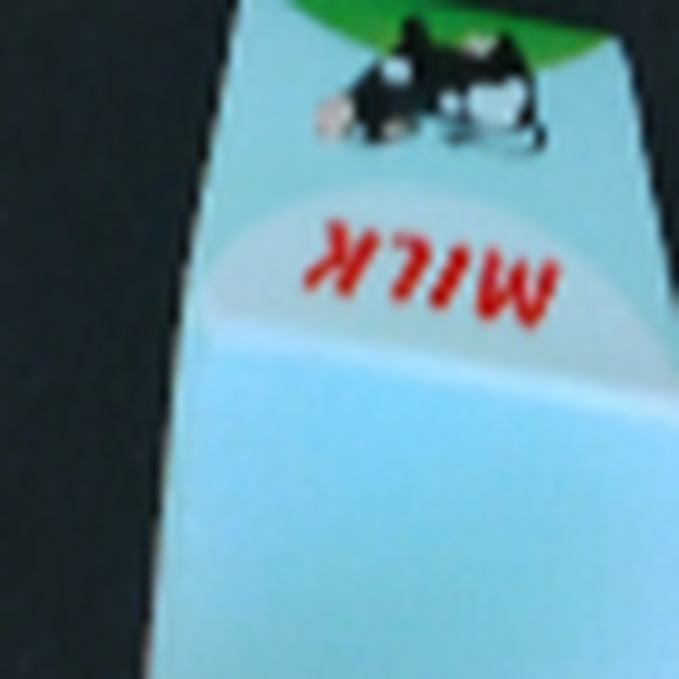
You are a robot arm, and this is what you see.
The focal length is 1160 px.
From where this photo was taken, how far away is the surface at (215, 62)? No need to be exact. ~14 cm
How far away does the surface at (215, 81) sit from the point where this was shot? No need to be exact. ~14 cm
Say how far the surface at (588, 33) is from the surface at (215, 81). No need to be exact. ~4 cm
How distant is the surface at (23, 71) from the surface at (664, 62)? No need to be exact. ~7 cm
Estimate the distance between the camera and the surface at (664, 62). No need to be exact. ~14 cm
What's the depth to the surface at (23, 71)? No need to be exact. ~14 cm
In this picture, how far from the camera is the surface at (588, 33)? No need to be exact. ~14 cm
